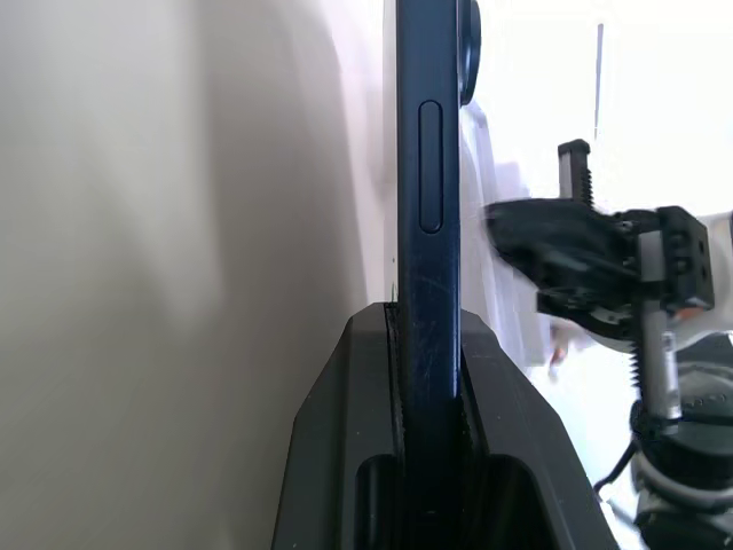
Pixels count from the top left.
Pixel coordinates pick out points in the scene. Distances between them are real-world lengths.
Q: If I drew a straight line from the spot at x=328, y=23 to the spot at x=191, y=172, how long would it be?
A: 4.6 in
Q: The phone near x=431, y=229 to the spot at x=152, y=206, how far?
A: 2.4 in
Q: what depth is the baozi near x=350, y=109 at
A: This image doesn't seem to have a baozi in it.
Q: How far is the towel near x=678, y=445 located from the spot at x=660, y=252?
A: This photo doesn't show any towel.
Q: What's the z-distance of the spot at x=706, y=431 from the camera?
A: 9.3 in
